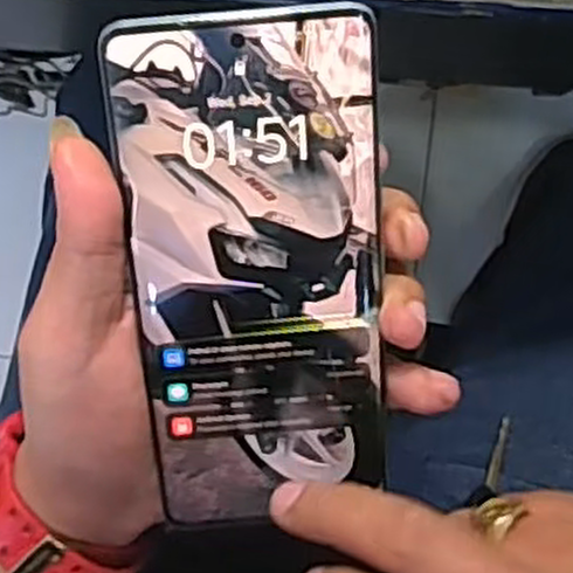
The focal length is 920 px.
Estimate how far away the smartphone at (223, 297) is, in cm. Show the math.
Opposite edges: (236, 12), (256, 527)
Real span across the line of sight ~ 15.3 cm
Apparent span = sqrt((256 - 236)**2 + (527 - 12)**2) = 515 px
Distance from the camera = focal length * real span / apparent span = 920 * 15.3 / 515 = 27.3 cm
